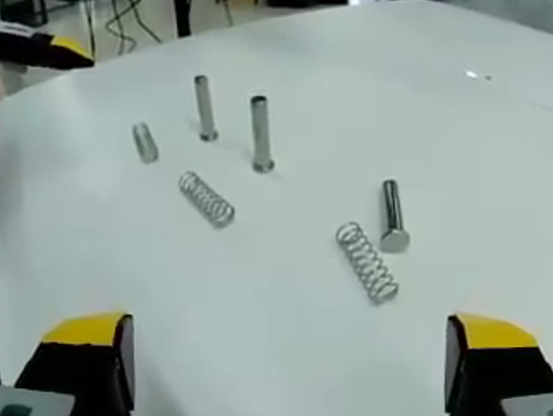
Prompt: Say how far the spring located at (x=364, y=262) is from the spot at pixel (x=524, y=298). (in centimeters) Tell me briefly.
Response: roughly 10.2 cm

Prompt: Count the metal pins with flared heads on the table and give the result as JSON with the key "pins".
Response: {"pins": 3}

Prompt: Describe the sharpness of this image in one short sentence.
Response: The image is somewhat soft and low in fine detail.

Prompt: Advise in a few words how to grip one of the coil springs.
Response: Grip gently across its sides.

